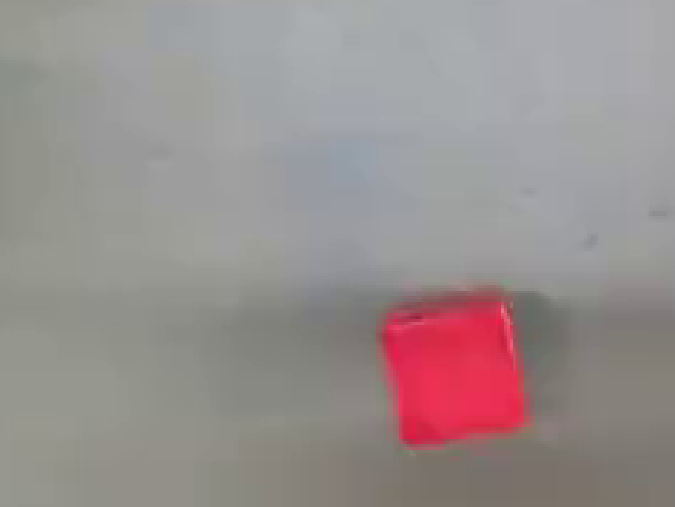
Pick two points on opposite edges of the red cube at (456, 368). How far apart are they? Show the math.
Real size ~ 4.9 cm
Opposite edges: (391, 379), (517, 358)
Size in the image = sqrt((517 - 391)**2 + (379 - 358)**2) = 128 px
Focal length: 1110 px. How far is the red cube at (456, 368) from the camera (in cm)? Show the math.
Distance from the camera = focal length * real size / size in the image = 1110 * 4.9 / 128 = 42.5 cm
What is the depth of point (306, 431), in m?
0.518
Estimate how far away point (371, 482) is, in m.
0.520
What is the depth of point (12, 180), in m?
0.509
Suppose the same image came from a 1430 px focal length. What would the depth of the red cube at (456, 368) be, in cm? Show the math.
Distance from the camera = focal length * real size / size in the image = 1430 * 4.9 / 128 = 54.7 cm
